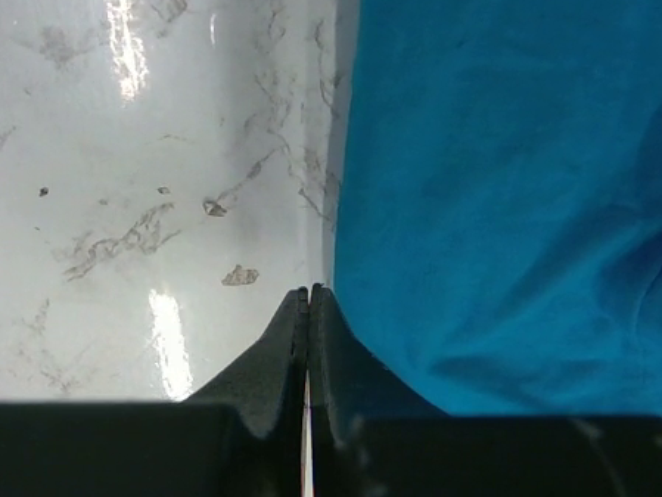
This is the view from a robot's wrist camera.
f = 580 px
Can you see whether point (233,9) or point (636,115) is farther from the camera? Point (636,115).
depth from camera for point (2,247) 0.157 m.
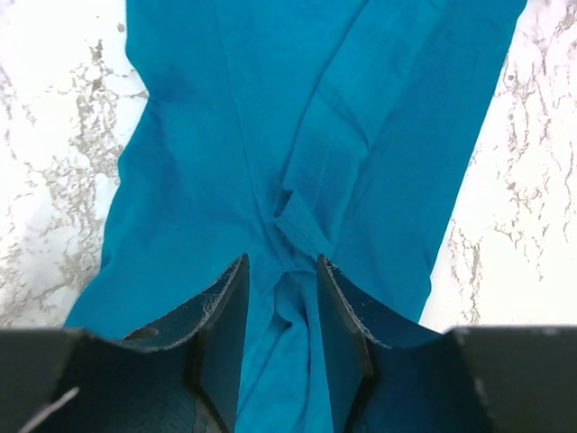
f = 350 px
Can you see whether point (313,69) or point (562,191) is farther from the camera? Point (562,191).
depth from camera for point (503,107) 0.234 m.
